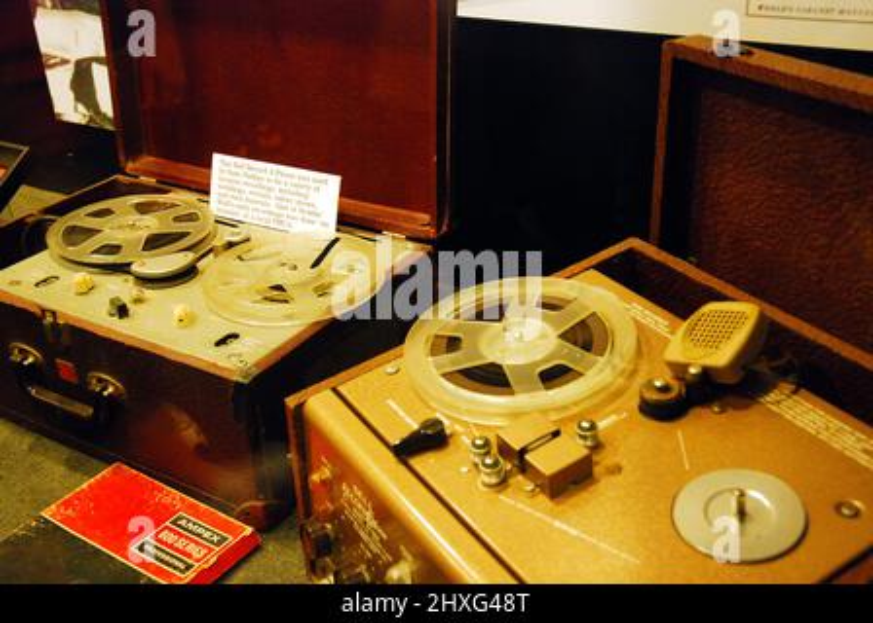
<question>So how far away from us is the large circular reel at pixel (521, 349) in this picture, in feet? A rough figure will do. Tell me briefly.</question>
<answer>Maybe 4ft.</answer>
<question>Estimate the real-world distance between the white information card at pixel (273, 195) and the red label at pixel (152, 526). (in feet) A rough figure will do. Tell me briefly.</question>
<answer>Approximately 1ft.</answer>
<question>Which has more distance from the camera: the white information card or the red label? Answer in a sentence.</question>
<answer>That would be the white information card.</answer>
